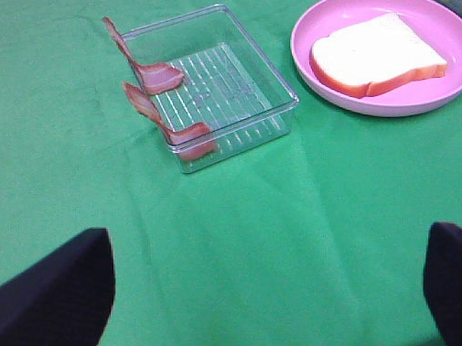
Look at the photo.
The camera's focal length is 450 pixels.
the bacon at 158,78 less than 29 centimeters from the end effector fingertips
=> no
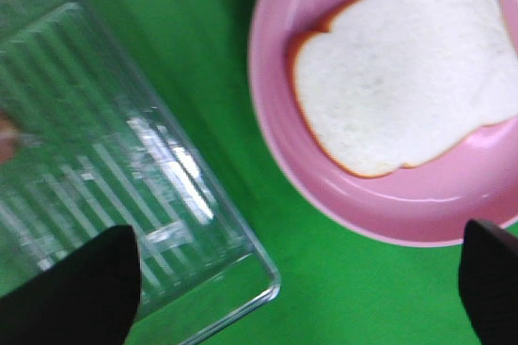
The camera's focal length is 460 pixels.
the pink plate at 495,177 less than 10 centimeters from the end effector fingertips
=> no
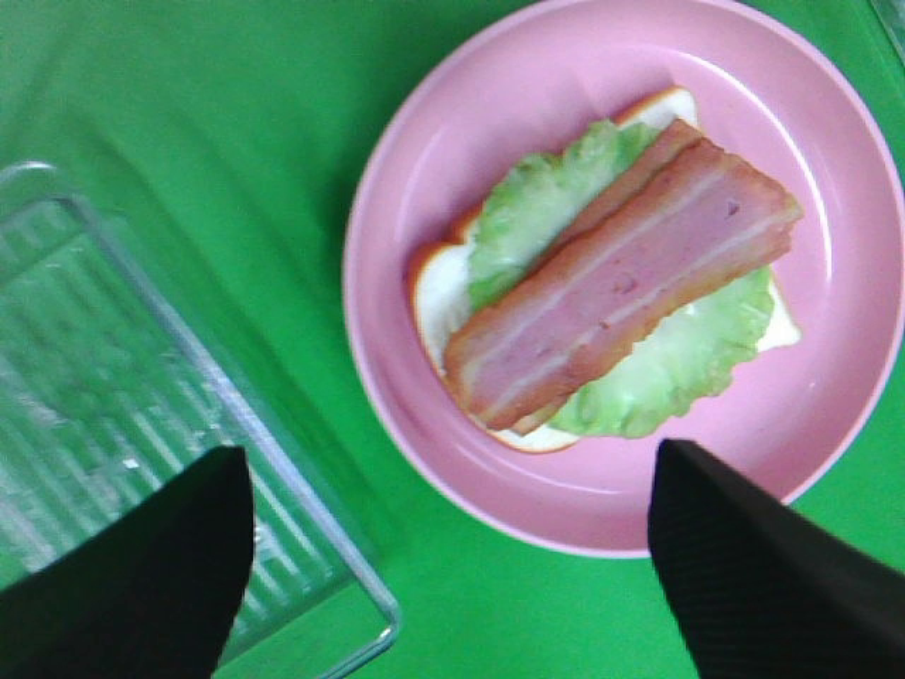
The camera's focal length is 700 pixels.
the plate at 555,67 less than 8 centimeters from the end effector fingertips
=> no
